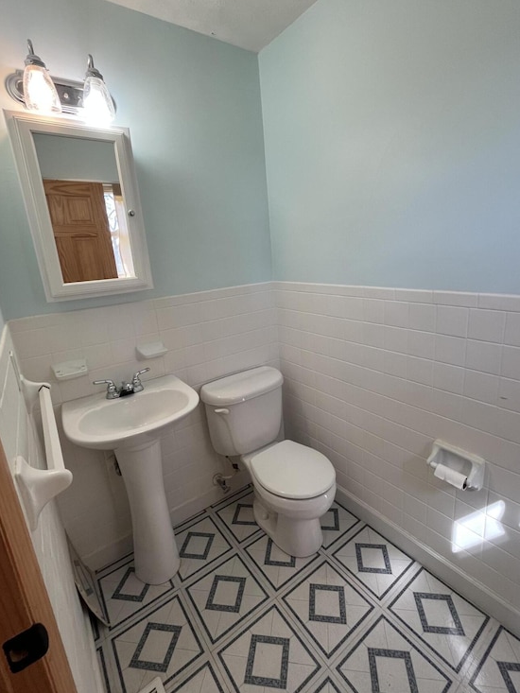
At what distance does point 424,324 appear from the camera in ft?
3.94

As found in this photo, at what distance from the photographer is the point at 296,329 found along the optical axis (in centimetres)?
181

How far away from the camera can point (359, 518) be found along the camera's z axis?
173cm

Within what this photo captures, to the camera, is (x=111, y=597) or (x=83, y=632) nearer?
(x=83, y=632)

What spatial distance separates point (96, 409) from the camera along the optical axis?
135 centimetres

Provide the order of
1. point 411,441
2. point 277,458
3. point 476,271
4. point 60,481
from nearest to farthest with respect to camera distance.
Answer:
point 60,481, point 476,271, point 411,441, point 277,458

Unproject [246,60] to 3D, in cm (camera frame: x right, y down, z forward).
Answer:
(-7, -141, 152)

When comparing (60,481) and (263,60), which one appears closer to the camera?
(60,481)

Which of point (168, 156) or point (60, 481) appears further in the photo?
point (168, 156)

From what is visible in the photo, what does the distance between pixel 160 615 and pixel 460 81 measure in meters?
2.19

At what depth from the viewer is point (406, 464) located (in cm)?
141

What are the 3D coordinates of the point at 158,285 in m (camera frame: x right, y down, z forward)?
(-0.47, -0.29, 1.51)

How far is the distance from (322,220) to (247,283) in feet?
1.72

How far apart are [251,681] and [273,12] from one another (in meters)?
2.50

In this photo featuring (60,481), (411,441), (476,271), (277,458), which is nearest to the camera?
(60,481)

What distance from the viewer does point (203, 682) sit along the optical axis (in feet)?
3.86

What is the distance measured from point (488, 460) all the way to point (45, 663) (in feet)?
4.12

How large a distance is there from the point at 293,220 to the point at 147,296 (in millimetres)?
814

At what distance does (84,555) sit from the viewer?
1.57 meters

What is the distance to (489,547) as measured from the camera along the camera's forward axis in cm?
120

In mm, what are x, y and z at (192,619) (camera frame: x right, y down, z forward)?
(-262, 1067, 1371)

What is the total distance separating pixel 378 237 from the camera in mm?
1274

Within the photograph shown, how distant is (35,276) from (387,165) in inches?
54.4
